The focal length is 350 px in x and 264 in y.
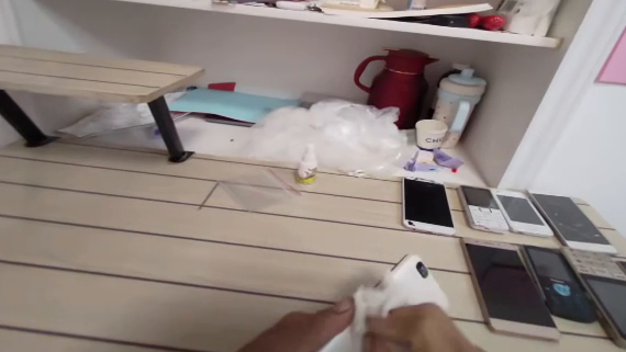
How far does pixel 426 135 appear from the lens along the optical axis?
2.423 feet

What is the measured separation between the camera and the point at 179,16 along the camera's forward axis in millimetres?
909

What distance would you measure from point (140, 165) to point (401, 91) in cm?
55.8

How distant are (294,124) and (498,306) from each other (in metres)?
0.692

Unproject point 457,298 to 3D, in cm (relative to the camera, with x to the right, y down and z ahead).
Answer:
(15.9, 16.9, 43.6)

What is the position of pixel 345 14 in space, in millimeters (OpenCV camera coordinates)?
(47, -309, 449)

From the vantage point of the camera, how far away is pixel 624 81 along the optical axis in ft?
1.493

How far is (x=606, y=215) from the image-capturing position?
0.667 metres

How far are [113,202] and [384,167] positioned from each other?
43.2 cm

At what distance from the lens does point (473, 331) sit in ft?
1.330

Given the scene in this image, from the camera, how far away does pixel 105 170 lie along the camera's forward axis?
60.2 cm

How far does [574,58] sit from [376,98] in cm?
43.0

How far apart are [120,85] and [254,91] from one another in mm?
547

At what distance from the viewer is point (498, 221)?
53.2 centimetres

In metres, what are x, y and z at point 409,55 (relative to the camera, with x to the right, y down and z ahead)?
(0.219, -0.355, 0.717)

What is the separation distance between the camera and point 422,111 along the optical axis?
0.817 meters

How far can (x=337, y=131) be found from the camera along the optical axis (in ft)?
2.260
